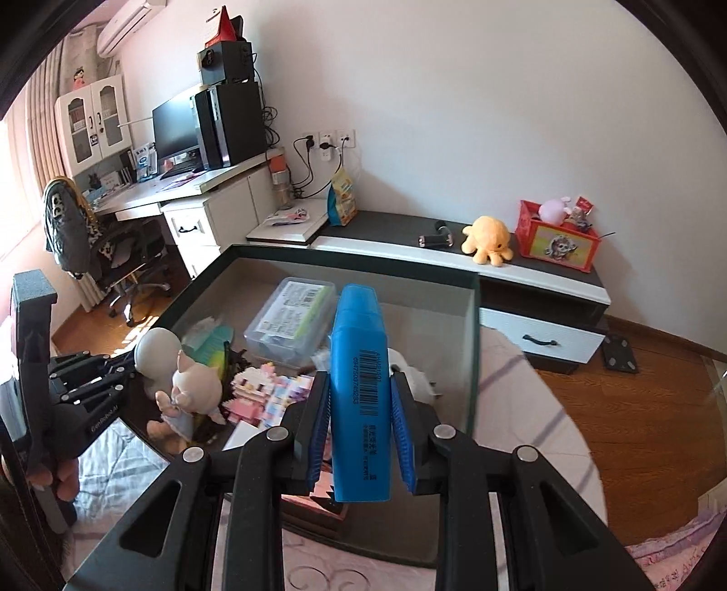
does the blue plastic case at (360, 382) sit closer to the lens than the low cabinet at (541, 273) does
yes
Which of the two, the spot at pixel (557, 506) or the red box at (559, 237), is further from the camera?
Of the spot at pixel (557, 506) and the red box at (559, 237), the more distant from the viewpoint is the red box at (559, 237).
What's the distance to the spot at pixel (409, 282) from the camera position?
The image puts the spot at pixel (409, 282) at a depth of 26.9 centimetres.
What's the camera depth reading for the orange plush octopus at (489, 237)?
The orange plush octopus at (489, 237) has a depth from the camera of 85.4 centimetres.
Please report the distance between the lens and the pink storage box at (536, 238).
Seen from the camera, the pink storage box at (536, 238) lies at a depth of 85.9 centimetres.
